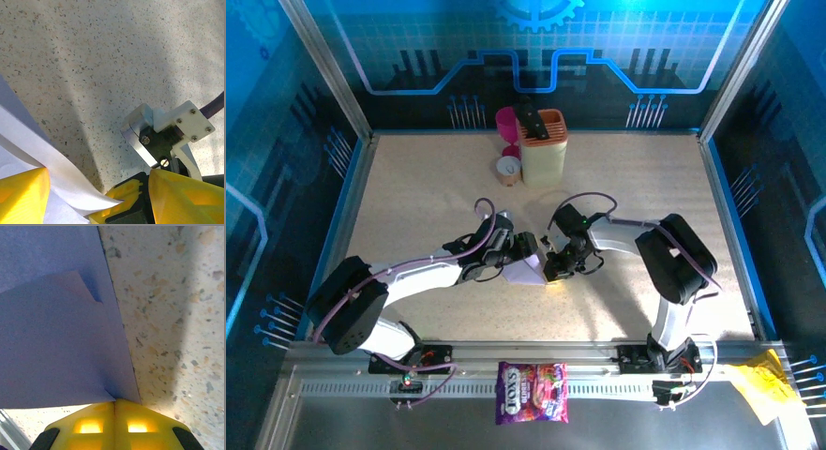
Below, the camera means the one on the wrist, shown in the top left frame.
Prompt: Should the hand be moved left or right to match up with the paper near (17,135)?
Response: Left.

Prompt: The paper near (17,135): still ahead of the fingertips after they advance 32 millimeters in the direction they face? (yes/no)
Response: Yes.

